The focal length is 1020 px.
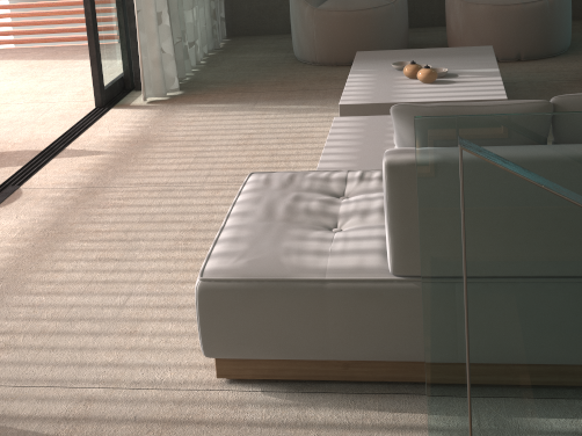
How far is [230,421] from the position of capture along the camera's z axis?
10.3ft

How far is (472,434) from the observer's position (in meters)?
2.80

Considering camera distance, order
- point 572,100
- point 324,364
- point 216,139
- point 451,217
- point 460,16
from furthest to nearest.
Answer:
point 460,16
point 216,139
point 324,364
point 572,100
point 451,217

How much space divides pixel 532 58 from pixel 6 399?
5175mm

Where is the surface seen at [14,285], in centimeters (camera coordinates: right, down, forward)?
(-113, 27, 419)

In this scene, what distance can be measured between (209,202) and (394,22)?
3.25 metres

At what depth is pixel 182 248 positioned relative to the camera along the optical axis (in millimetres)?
4458

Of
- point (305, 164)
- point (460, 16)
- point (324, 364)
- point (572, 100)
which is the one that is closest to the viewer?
point (572, 100)

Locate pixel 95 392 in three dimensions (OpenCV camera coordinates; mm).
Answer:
(-627, 553, 3356)

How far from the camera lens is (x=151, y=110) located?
680cm

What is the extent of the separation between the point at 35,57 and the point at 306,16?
9.19 feet

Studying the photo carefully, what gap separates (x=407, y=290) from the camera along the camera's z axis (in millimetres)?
3120

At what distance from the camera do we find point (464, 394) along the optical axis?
2762 mm

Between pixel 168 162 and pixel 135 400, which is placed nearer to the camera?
pixel 135 400

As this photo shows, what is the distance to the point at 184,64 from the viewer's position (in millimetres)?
7772

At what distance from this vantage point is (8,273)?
4.33 meters

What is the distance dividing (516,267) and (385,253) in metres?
0.70

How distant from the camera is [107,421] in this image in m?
3.19

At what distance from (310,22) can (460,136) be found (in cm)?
531

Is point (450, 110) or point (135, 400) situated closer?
point (450, 110)

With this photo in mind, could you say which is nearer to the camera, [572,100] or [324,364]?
[572,100]

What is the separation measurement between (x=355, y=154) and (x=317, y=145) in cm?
107

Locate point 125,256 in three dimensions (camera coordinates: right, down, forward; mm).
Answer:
(-707, 164, 4414)
